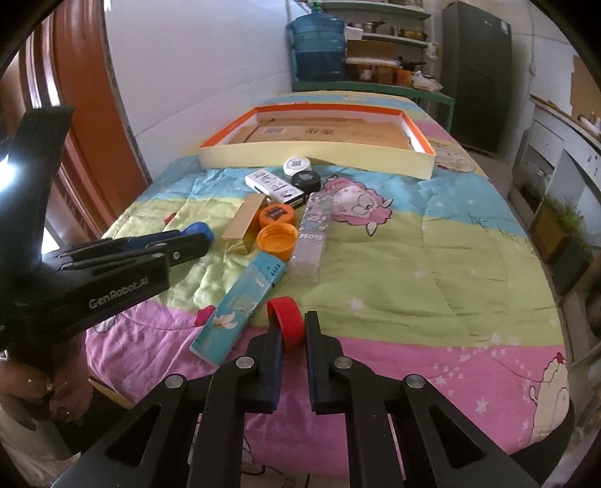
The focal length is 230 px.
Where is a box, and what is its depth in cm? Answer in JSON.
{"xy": [240, 232], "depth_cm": 17.0}
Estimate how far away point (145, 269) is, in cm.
9.1
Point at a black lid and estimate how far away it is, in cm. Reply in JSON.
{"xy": [307, 182], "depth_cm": 21.8}
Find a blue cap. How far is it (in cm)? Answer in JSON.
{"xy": [199, 228], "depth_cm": 17.4}
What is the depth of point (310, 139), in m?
0.31
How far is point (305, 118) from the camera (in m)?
0.40
